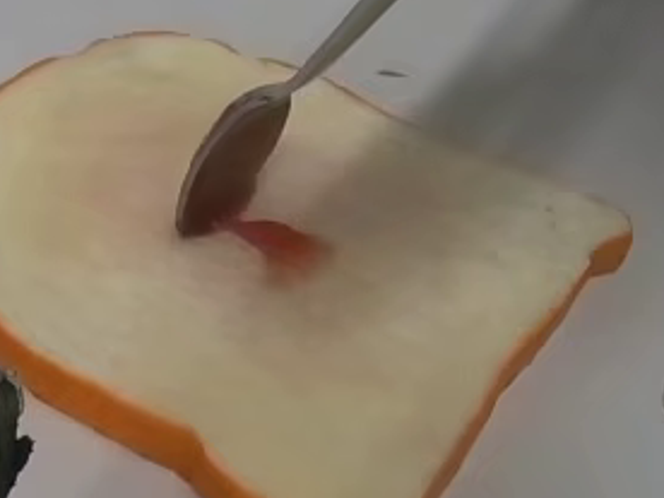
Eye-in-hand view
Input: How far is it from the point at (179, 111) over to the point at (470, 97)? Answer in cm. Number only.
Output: 8.0
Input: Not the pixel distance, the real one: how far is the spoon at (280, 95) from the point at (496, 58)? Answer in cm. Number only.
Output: 9.9
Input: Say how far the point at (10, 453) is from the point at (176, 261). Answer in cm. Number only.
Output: 9.4
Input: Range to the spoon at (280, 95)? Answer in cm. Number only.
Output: 19.2
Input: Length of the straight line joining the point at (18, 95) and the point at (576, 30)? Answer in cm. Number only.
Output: 16.0
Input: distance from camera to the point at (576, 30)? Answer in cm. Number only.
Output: 28.4
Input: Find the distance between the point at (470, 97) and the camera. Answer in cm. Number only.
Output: 25.8
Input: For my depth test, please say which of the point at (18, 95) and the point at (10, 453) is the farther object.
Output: point at (18, 95)
